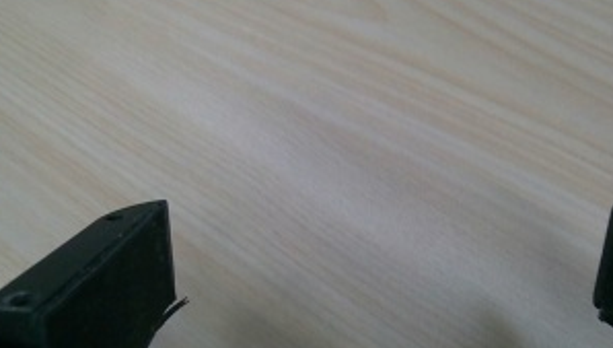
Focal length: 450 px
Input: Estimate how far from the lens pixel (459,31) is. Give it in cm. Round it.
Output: 16 centimetres
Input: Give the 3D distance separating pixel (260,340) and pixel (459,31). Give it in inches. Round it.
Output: 5 inches
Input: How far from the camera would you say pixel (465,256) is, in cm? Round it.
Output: 12 centimetres
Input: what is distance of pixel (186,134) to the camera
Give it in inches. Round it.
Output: 5 inches
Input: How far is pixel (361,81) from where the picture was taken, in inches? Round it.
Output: 6 inches
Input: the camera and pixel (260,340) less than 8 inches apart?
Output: Yes
